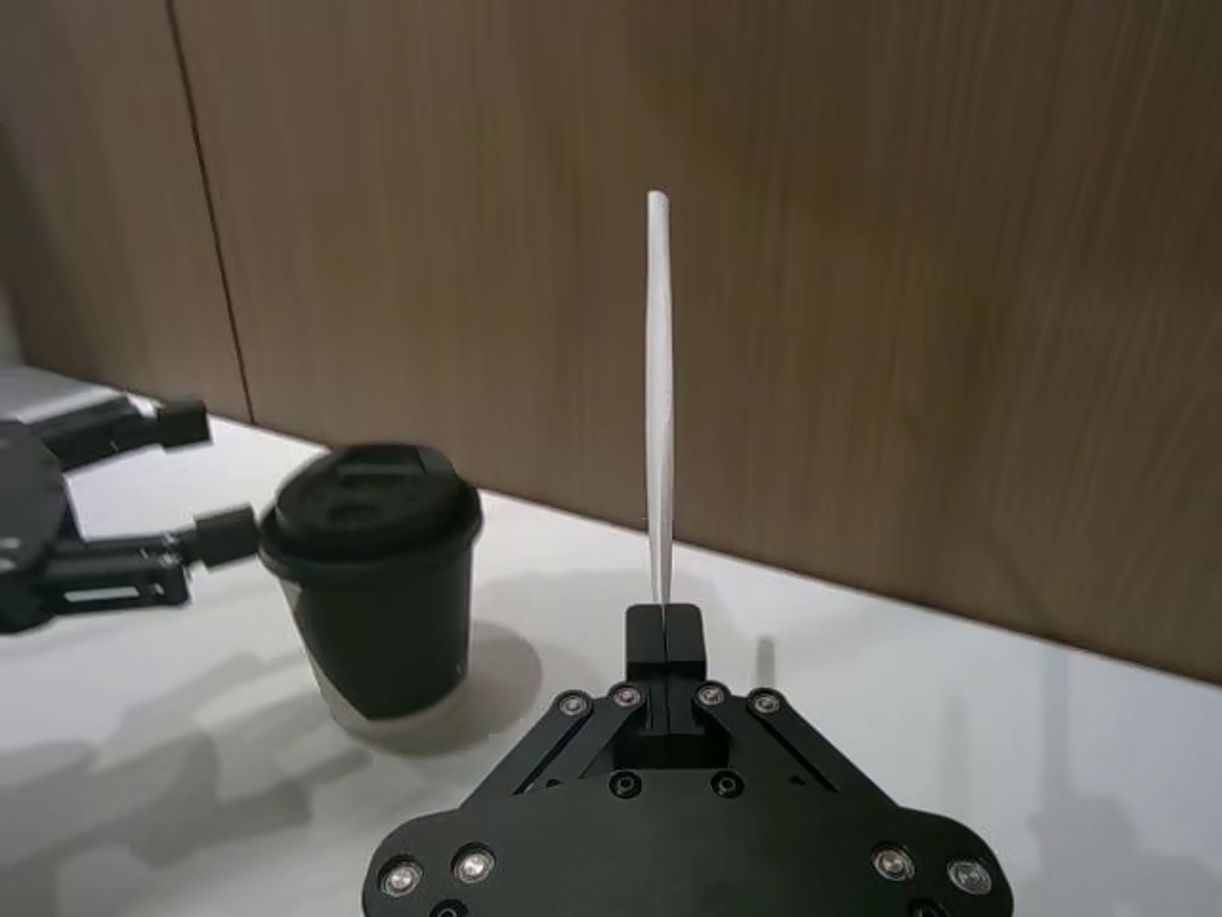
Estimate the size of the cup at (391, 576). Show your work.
Physical span: about 11.4 cm
Endpoints: (336, 452), (446, 696)
Apparent span = sqrt((446 - 336)^2 + (696 - 452)^2) = 268 px
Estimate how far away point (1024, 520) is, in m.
0.362
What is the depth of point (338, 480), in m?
0.306
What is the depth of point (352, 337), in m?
0.556
